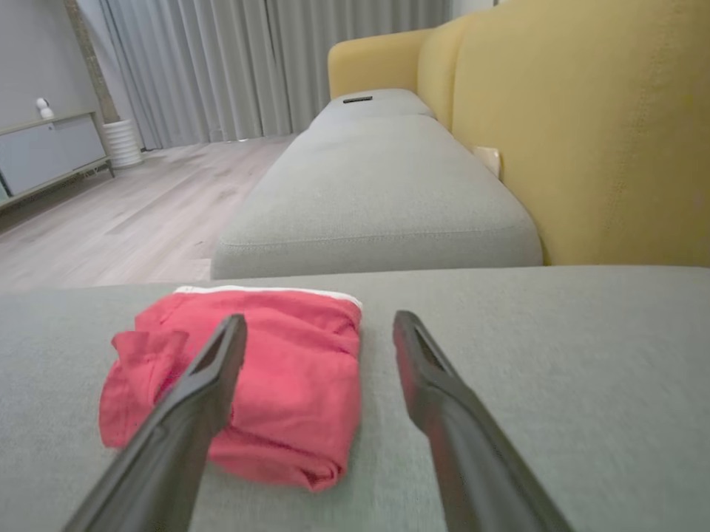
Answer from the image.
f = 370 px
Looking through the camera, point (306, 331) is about 243 millimeters away.
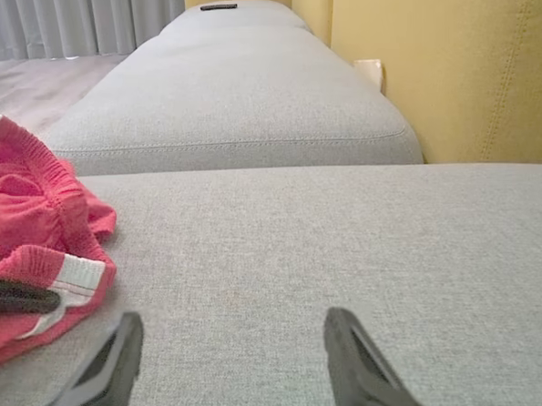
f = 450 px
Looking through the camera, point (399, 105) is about 837 millimeters away.
